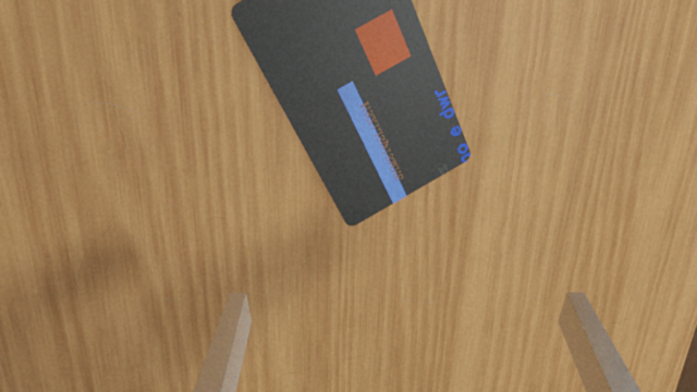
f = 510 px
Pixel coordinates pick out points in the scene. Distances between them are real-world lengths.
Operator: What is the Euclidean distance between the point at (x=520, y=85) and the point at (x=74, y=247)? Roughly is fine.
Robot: My estimate is 6 inches.
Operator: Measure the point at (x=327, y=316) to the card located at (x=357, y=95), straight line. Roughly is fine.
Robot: Roughly 3 inches in a straight line.
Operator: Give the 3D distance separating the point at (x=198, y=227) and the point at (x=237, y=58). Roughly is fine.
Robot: Straight line: 2 inches.
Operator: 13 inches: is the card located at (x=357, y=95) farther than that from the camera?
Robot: No
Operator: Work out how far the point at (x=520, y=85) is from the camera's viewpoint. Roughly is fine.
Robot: Depth: 7 inches.
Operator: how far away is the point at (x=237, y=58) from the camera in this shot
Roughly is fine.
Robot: Approximately 6 inches.
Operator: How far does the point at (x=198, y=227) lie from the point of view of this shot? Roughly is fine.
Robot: 7 inches or so.
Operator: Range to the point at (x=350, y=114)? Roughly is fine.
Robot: 7 inches, roughly.
